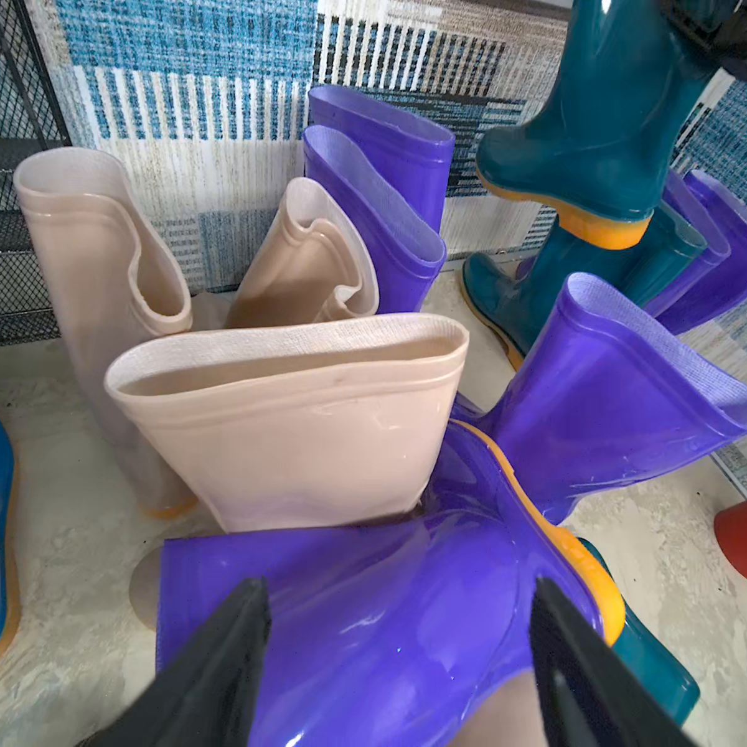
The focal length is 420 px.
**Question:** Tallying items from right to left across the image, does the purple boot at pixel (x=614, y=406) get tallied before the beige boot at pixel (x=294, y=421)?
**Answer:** yes

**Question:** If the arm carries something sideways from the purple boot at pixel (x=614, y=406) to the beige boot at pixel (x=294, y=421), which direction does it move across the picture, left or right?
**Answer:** left

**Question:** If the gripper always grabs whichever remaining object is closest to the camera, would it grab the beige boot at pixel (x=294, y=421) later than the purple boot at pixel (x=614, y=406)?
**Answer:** no

